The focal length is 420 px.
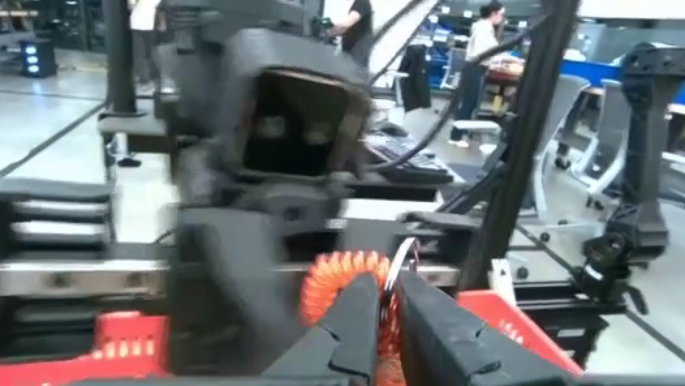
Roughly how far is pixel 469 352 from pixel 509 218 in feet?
1.694

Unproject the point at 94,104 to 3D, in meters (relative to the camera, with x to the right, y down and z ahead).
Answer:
(-2.625, -0.926, 4.499)

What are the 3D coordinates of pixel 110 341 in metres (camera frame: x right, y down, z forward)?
(-0.135, 0.086, 0.241)

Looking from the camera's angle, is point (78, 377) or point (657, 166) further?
point (657, 166)

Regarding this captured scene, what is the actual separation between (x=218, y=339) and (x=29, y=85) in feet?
20.010

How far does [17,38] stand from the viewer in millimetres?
4833

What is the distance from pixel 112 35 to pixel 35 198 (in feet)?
2.645

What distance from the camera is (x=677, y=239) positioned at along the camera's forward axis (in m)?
3.097

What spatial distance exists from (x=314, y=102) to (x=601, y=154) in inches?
133.20

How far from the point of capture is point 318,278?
0.111 meters

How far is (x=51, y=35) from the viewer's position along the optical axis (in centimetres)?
520.8

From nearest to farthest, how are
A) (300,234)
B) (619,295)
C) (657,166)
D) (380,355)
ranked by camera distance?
(380,355), (300,234), (657,166), (619,295)

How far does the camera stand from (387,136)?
46.33 inches

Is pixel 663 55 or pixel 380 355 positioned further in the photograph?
pixel 663 55

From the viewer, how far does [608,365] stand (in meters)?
1.732

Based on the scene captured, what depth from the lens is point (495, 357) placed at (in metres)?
0.061

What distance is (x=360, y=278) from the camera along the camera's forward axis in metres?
0.099

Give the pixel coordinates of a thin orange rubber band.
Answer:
(392, 275)
